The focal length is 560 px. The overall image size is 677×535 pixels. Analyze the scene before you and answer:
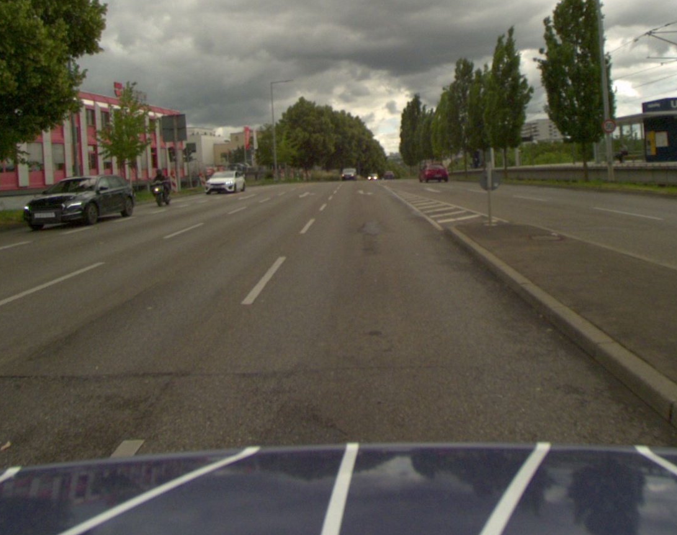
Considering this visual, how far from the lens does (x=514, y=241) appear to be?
9.88m

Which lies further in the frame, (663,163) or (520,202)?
(663,163)

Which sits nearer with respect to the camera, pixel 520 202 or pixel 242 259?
pixel 242 259

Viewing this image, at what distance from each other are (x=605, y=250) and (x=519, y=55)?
29.3 meters

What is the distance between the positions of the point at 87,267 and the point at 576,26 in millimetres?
23286

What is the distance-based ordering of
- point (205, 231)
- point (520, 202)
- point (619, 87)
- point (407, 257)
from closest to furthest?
point (407, 257)
point (205, 231)
point (520, 202)
point (619, 87)

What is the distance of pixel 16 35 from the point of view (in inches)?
562

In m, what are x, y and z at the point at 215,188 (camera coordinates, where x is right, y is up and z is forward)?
(-7.27, 4.83, 33.89)

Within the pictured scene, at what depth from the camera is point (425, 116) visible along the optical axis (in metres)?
67.9

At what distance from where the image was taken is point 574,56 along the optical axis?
23919mm

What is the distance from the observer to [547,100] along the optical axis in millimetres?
25092

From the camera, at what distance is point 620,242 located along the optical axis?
10179 mm

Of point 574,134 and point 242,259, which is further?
point 574,134

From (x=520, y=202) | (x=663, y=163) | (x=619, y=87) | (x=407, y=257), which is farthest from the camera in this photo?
(x=663, y=163)

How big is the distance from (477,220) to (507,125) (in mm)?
22981

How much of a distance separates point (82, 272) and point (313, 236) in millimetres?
4847

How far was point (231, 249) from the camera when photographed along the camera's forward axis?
11172mm

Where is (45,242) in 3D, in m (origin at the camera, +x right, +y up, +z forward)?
(-6.74, 0.64, 13.43)

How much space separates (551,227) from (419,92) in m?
64.5

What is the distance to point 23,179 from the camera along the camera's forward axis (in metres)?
36.6

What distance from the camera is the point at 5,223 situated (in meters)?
18.1

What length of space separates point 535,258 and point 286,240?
554cm

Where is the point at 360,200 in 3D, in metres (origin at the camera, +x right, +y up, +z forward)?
(1.00, 2.86, 23.56)
